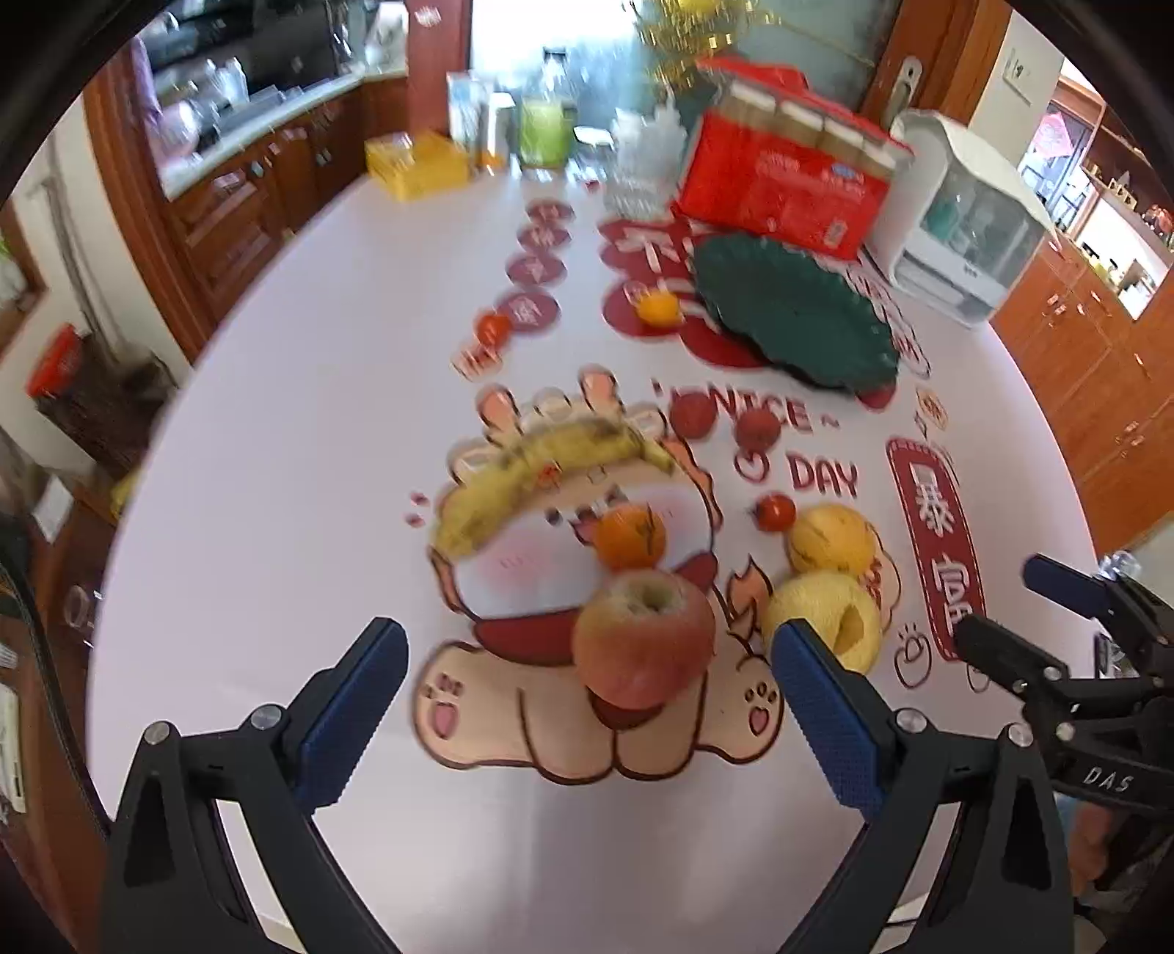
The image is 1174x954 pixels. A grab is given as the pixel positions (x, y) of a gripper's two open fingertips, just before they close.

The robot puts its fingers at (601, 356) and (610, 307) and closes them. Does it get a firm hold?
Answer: No

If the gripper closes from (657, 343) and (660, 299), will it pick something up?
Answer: Yes

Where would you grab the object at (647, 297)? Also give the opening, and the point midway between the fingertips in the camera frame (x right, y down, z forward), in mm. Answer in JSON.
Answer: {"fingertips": [[627, 306], [685, 332]], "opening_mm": 54, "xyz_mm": [60, -150, 356]}

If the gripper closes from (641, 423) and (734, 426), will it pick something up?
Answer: No

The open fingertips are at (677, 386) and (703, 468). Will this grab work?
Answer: Yes

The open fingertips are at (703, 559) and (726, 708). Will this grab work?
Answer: No

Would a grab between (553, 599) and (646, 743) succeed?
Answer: No

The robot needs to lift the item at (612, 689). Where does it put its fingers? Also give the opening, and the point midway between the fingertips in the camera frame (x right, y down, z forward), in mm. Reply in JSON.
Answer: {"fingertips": [[590, 576], [688, 712]], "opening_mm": 85, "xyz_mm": [27, 72, 213]}

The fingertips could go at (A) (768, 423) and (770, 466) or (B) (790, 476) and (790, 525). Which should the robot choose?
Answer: A

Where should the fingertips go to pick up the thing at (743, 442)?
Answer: [[732, 415], [773, 464]]

